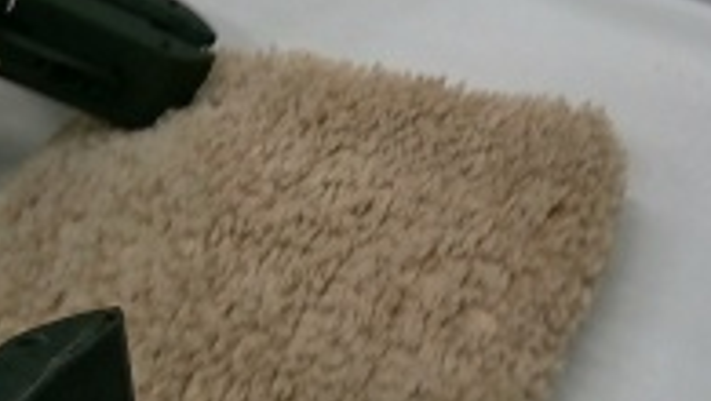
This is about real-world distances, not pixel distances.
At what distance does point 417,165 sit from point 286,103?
0.036m

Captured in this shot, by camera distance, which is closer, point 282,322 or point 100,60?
point 282,322

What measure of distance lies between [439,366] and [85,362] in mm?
64

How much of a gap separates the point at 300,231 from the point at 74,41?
66 mm

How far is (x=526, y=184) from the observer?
0.146 m

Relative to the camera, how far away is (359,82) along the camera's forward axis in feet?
0.566

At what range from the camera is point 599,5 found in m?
0.193

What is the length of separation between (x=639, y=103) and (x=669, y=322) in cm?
5.5

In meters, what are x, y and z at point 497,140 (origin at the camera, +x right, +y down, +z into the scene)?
(0.028, -0.011, 0.153)

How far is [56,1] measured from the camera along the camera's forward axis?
172 mm

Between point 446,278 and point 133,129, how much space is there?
0.275ft

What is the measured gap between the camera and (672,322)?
138mm

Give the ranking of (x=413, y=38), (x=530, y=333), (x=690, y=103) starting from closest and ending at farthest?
(x=530, y=333) < (x=690, y=103) < (x=413, y=38)

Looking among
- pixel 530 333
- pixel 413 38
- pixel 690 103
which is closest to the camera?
pixel 530 333

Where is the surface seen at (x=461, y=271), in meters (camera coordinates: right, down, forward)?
(0.019, 0.013, 0.138)

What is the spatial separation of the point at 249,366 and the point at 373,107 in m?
0.061

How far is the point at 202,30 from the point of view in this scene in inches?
7.61

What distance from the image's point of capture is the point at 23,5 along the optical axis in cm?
17.1

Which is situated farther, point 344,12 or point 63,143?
point 344,12

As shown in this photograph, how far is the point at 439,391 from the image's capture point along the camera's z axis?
0.410ft

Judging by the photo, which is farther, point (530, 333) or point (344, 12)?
point (344, 12)

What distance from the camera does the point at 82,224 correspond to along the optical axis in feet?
0.545

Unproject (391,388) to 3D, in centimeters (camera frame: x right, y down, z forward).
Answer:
(0.6, 3.1, 12.7)
